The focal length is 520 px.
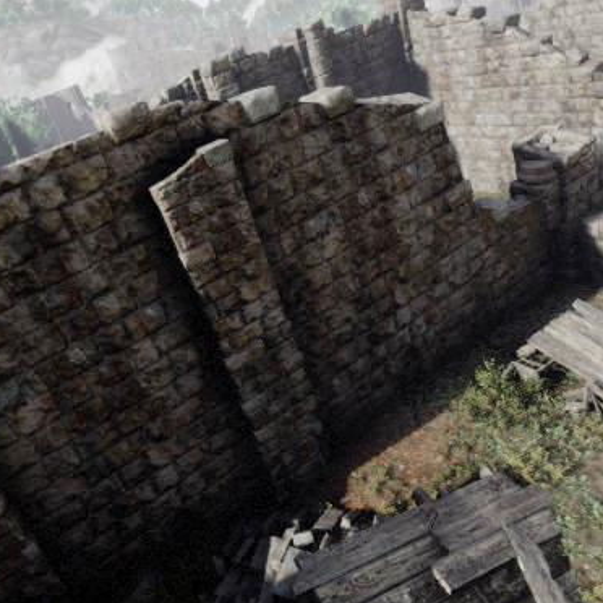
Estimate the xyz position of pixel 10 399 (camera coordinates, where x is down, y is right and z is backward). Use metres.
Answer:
(1.38, -4.16, -7.27)

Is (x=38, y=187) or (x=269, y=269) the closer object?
(x=38, y=187)

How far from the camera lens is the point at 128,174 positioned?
722 cm

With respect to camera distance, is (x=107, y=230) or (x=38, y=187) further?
(x=107, y=230)

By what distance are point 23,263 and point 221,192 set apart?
2.94 meters

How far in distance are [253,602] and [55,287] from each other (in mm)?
5390

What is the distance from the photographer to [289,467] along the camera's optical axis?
33.1 ft

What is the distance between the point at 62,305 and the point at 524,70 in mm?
16849

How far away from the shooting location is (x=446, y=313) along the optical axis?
1208cm

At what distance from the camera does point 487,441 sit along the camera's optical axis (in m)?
10.2

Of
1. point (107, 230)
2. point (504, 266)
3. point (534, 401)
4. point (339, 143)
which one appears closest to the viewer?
point (107, 230)

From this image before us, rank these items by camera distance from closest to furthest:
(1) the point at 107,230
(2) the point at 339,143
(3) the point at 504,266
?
(1) the point at 107,230, (2) the point at 339,143, (3) the point at 504,266

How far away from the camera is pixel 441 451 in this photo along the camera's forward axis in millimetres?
10346

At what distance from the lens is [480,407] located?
36.3ft

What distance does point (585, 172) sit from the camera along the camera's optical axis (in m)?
13.0

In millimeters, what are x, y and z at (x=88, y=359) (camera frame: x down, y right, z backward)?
(843, -3222, -7703)

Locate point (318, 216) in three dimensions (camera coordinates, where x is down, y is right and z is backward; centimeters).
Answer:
(-157, 29, -932)

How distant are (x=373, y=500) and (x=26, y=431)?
5998mm

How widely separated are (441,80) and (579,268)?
33.6 ft

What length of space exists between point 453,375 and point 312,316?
417 cm

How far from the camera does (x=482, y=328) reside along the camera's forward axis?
12980 millimetres

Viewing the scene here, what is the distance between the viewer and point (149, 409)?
337 inches

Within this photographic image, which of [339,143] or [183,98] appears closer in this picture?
[339,143]
